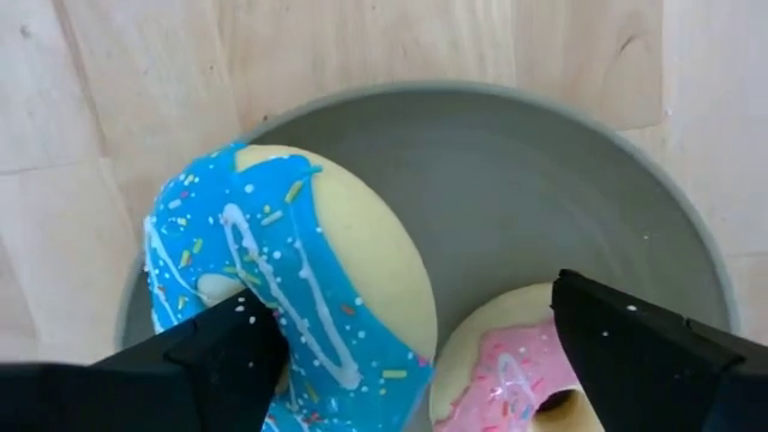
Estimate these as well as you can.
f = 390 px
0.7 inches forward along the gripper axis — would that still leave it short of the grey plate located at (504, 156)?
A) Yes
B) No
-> A)
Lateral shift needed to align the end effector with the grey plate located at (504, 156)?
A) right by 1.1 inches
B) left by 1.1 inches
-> A)
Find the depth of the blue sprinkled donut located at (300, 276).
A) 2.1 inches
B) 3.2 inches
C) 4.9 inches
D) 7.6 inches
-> B)
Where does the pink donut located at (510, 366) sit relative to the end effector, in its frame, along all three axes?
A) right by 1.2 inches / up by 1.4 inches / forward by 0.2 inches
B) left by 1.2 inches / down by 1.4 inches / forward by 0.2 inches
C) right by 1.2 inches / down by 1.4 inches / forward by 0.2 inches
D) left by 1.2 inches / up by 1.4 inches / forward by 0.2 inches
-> C)
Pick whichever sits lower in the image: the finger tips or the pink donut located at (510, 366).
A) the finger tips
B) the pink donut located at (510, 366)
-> B)
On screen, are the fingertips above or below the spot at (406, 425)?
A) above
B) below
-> A)
